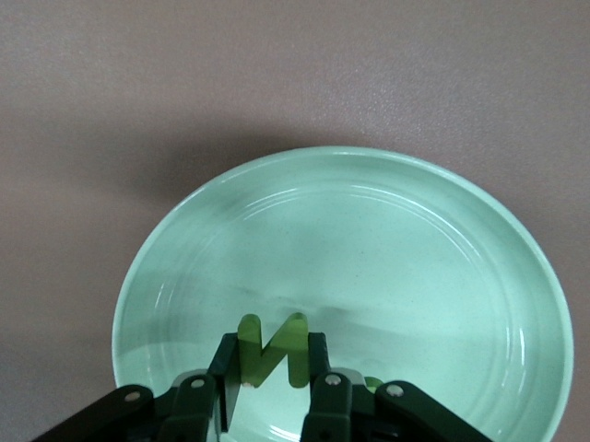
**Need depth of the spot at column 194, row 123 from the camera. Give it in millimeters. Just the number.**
158

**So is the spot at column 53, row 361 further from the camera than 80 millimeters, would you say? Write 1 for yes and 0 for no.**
1

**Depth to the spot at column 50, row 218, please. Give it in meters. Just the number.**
0.172

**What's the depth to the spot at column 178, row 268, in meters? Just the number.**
0.163

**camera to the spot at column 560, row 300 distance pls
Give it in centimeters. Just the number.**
14.0

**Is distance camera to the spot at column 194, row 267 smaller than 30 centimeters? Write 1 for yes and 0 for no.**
1

